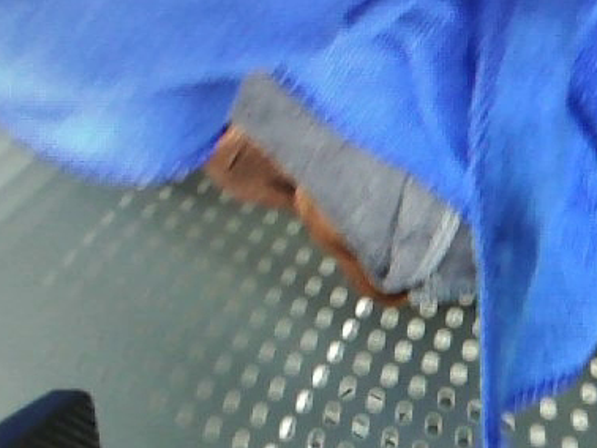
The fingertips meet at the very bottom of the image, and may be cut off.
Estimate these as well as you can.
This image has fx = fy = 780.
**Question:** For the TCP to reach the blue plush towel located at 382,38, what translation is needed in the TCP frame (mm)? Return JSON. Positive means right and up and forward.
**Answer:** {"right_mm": -5, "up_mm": 48, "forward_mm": 118}

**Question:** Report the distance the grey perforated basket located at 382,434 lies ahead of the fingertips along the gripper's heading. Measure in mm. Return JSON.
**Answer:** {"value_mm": 112}

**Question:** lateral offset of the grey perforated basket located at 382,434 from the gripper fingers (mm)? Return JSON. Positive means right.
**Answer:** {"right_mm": -7}

